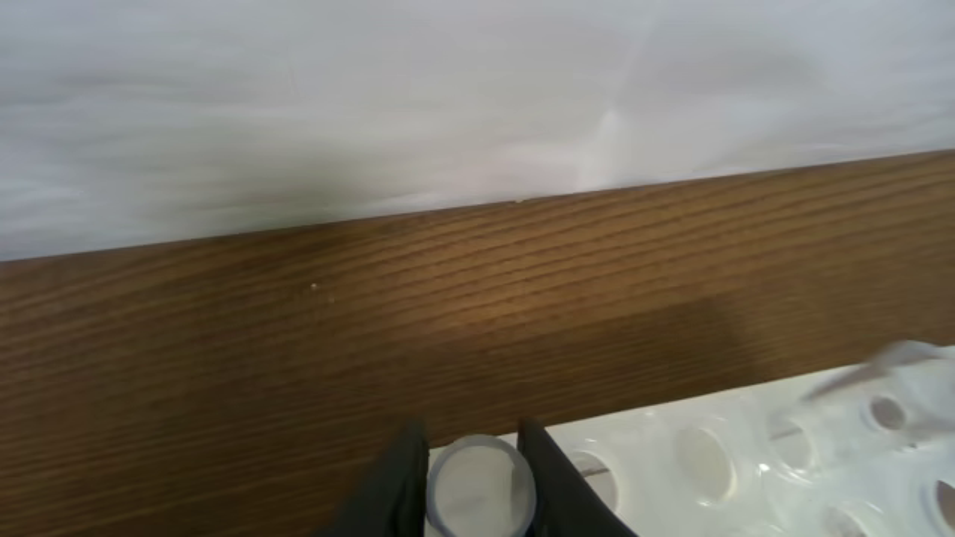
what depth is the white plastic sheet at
7.3 in
